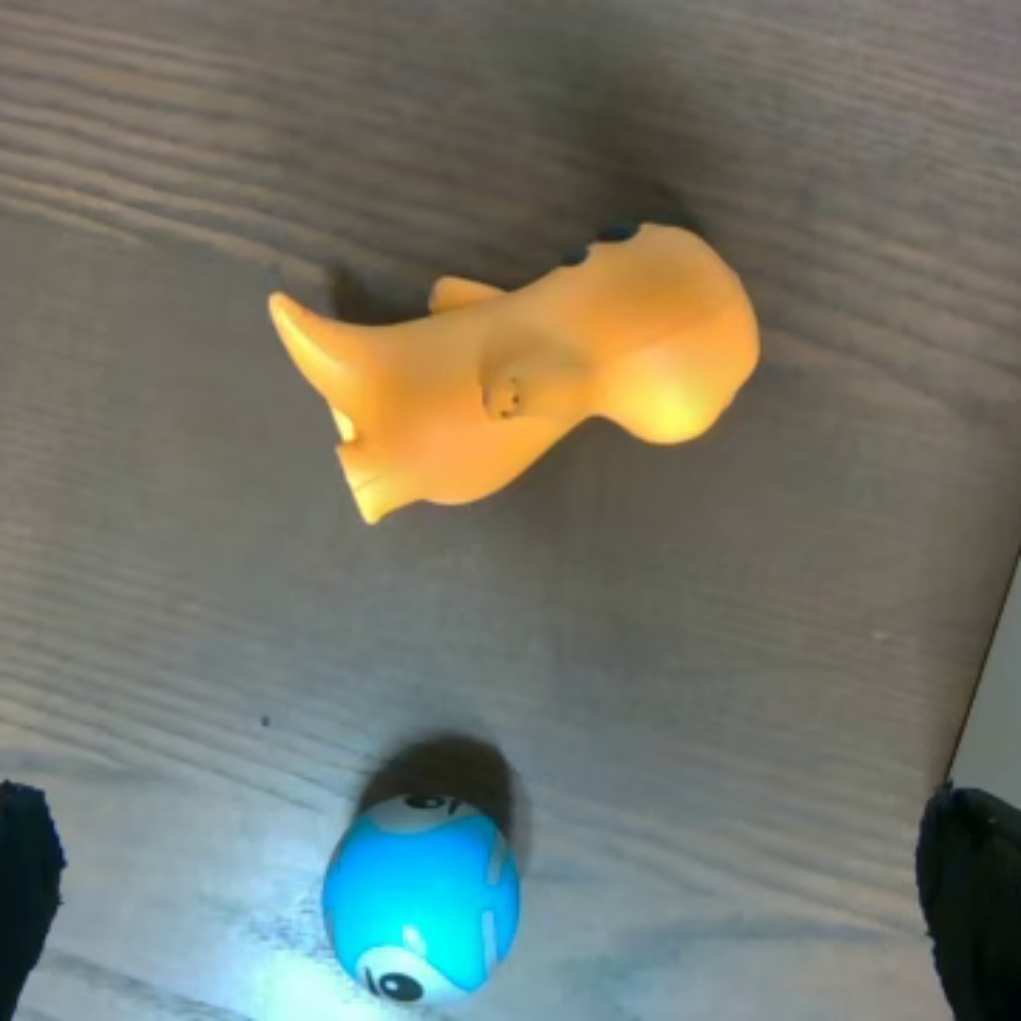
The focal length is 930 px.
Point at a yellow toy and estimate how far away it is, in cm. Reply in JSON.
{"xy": [619, 341], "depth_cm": 27.0}
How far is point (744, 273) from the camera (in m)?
0.335
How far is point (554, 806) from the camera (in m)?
0.313
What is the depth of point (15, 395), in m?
0.325
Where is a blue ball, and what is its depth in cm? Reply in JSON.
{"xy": [423, 880], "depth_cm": 25.5}
